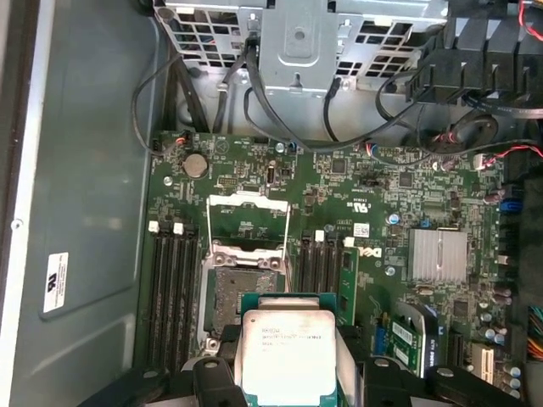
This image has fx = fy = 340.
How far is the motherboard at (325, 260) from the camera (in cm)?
28.7
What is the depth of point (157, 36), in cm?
28.9
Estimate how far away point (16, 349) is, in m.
0.140
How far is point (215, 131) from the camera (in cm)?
30.4
